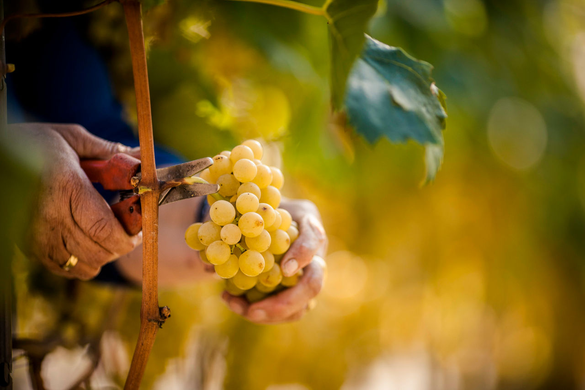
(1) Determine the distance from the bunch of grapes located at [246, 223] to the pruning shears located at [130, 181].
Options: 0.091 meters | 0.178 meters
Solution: 0.091 meters
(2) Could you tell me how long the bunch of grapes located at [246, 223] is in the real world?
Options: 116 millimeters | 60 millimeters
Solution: 116 millimeters
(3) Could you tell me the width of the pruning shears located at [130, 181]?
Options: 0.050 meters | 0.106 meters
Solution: 0.050 meters
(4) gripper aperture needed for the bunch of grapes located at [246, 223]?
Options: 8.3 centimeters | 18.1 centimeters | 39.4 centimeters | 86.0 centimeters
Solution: 8.3 centimeters
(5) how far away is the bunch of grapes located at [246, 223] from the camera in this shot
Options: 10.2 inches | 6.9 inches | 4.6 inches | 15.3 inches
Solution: 15.3 inches
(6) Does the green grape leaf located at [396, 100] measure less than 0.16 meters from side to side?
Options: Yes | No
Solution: Yes
